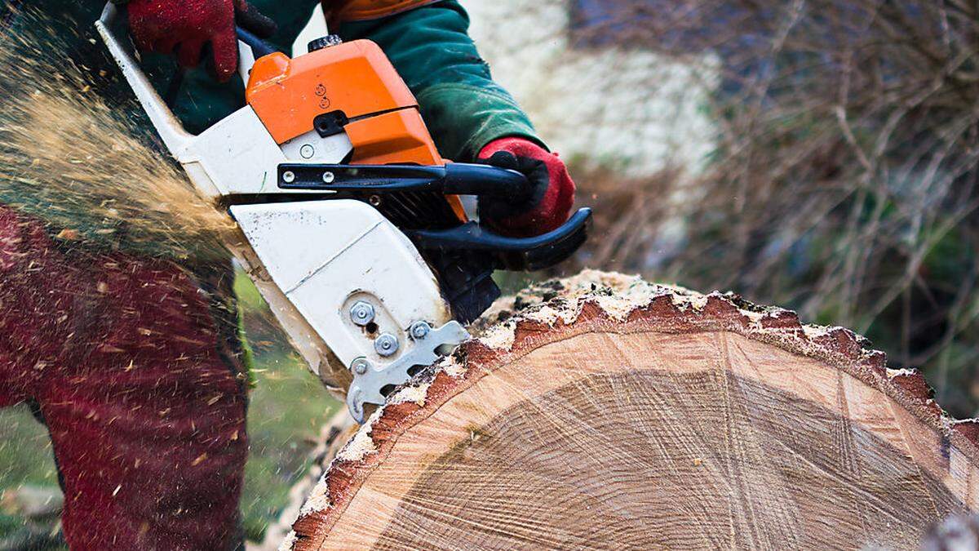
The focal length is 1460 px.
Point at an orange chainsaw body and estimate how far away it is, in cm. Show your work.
Pixel: (348, 95)
Opposite edges: (253, 69), (442, 160)
Size in pixels = √((442 − 253)² + (160 − 69)²) = 210 px
Physical size ≈ 19.9 cm
Distance = focal length × physical size / size in pixels = 1460 × 19.9 / 210 = 138.4 cm
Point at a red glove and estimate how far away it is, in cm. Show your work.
Pixel: (539, 194)
Opposite edges: (516, 137), (539, 234)
Size in pixels = √((539 − 516)² + (234 − 137)²) = 100 px
Physical size ≈ 10.1 cm
Distance = focal length × physical size / size in pixels = 1460 × 10.1 / 100 = 147.5 cm
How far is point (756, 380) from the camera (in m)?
1.266
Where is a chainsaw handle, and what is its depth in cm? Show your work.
Pixel: (407, 179)
Opposite edges: (278, 175), (529, 184)
Size in pixels = √((529 − 278)² + (184 − 175)²) = 251 px
Physical size ≈ 23.8 cm
Distance = focal length × physical size / size in pixels = 1460 × 23.8 / 251 = 138.4 cm
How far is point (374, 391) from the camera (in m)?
1.378
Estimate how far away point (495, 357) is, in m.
1.258
